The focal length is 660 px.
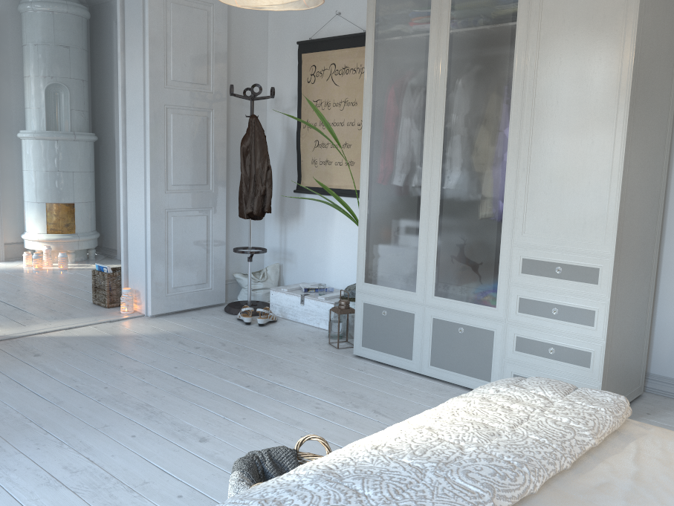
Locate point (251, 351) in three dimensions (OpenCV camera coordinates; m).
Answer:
(-0.51, 0.59, 3.94)

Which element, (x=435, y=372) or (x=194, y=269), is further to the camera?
(x=194, y=269)

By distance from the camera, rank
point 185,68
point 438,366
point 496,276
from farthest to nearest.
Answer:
point 496,276
point 185,68
point 438,366

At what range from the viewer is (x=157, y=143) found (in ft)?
14.8

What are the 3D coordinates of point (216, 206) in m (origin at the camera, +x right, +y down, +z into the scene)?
(-0.91, -0.35, 4.94)

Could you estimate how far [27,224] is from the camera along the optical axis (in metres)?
6.68

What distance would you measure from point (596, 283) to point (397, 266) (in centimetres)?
312

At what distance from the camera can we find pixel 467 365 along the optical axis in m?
3.40

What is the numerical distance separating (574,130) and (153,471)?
225 centimetres

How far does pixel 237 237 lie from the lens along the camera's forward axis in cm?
524

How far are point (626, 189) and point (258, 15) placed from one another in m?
3.32

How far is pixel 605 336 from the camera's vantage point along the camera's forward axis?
2.91 meters

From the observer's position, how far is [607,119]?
2.84 metres

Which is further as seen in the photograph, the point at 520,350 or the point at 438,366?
the point at 438,366

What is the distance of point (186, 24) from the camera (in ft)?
15.0

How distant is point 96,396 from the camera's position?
3.11 metres

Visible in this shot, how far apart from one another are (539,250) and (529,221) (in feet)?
0.46

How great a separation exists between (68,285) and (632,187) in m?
4.58

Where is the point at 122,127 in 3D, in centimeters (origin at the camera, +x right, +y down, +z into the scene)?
(-153, -90, 468)

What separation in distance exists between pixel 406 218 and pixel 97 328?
10.4ft

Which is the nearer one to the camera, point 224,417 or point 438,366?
point 224,417

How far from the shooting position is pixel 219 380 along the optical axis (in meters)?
3.40

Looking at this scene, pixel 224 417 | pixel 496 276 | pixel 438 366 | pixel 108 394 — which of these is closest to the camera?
pixel 224 417
